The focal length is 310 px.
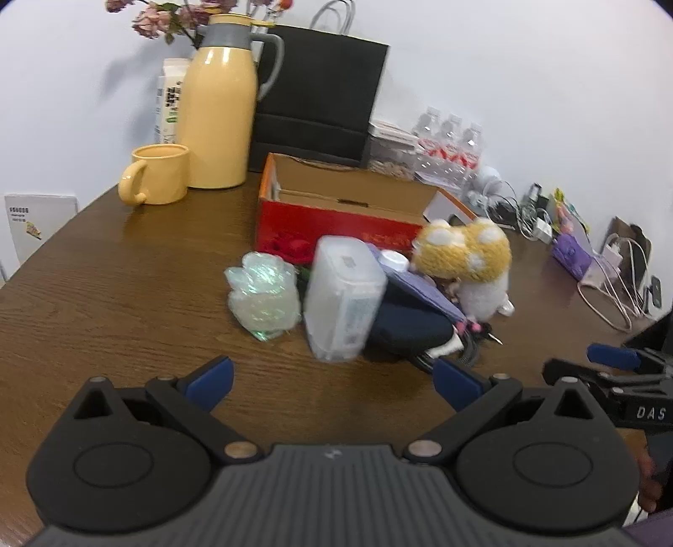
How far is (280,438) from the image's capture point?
7.42 inches

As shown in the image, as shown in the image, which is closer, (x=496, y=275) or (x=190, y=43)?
(x=496, y=275)

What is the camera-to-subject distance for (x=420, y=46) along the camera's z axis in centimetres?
58.5

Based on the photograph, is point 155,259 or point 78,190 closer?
point 155,259

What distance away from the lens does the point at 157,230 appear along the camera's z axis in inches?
14.31

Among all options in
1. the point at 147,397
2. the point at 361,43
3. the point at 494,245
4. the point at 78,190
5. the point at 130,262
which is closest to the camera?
the point at 147,397

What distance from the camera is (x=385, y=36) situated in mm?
569

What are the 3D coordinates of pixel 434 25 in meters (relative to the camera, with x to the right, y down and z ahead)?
(0.244, -0.624, 0.548)

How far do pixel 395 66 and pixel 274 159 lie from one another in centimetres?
41.7

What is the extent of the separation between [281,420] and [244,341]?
79mm

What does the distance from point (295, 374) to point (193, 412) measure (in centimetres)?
16.8

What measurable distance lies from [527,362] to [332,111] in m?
0.56

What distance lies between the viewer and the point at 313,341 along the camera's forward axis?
25.1 cm

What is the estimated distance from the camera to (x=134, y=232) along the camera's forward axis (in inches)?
13.65

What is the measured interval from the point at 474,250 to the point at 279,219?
0.676ft

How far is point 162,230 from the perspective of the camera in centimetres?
36.4

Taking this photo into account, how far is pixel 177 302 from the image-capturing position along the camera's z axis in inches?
10.59

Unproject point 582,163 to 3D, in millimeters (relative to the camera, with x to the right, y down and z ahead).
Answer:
(836, -396, 757)

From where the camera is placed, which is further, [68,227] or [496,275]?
[68,227]

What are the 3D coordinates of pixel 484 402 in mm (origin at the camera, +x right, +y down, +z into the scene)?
(43, 35, 78)

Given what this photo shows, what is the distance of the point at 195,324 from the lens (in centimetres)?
25.4

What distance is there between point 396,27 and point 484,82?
0.888 feet

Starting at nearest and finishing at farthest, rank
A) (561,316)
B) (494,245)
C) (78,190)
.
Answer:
1. (494,245)
2. (561,316)
3. (78,190)
